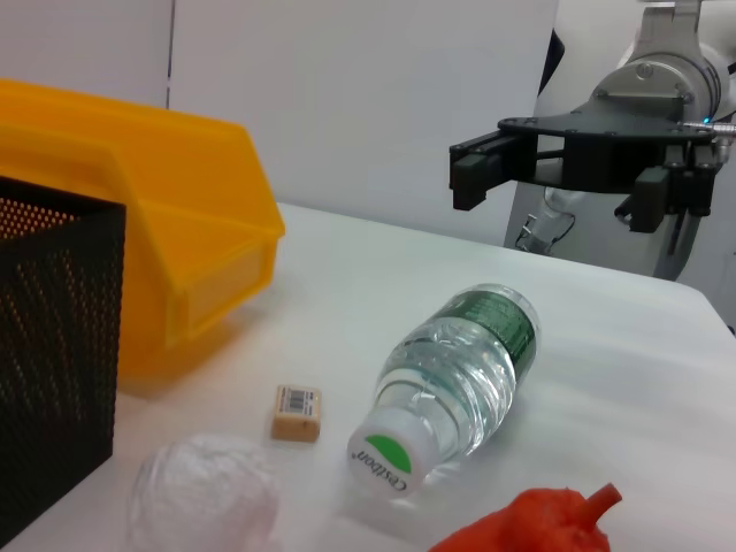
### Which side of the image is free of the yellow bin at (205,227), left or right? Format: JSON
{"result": "right"}

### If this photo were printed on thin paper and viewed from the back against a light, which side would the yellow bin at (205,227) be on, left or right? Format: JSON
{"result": "right"}

